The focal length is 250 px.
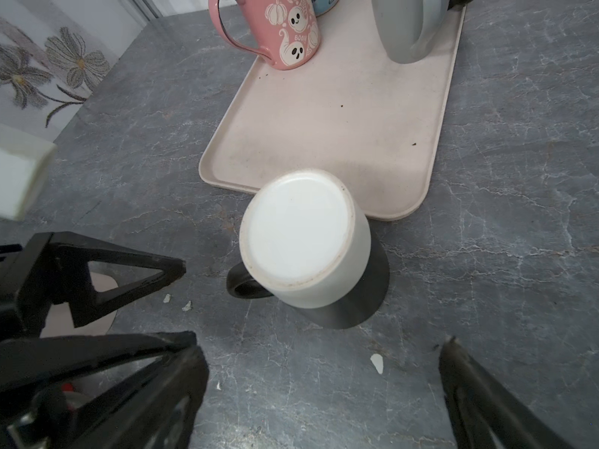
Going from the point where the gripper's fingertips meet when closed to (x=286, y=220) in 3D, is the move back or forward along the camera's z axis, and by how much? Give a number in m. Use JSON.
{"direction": "forward", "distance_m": 0.053}

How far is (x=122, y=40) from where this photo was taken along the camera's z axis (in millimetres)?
632

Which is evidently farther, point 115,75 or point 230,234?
point 115,75

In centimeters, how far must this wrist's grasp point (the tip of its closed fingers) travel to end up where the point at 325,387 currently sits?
12.1

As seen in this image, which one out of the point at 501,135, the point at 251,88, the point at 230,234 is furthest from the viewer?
the point at 251,88

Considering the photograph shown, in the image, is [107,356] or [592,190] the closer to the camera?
[107,356]

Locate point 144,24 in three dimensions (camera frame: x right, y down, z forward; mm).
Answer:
(-382, -467, 653)

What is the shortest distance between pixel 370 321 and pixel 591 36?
33.4 cm

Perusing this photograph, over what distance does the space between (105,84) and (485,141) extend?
27.92 inches

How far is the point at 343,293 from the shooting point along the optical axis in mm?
149

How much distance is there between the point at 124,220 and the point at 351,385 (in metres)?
0.343

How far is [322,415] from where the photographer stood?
0.189 m

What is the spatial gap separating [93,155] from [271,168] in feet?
1.188

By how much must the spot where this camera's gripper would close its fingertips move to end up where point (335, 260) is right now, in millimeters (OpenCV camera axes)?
(11, -30, 33)

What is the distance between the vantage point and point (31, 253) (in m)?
0.168

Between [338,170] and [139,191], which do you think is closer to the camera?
[338,170]

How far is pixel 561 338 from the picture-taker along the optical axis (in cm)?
15.2

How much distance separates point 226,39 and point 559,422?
1.379 ft

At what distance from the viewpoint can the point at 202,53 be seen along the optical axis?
47.5 cm

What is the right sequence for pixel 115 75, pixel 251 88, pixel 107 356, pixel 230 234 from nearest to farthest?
pixel 107 356 → pixel 230 234 → pixel 251 88 → pixel 115 75

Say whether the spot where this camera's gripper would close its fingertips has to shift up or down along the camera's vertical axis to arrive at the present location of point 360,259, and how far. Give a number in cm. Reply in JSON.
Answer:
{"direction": "up", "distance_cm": 2.9}

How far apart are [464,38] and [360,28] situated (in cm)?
13.4

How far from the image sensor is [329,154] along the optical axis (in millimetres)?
273

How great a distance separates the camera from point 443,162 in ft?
0.738

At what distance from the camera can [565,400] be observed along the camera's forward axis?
0.142 meters

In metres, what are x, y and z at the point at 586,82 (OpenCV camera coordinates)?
(0.260, -0.120, 0.202)

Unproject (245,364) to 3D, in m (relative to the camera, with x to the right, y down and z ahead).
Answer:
(-0.044, 0.112, 0.225)
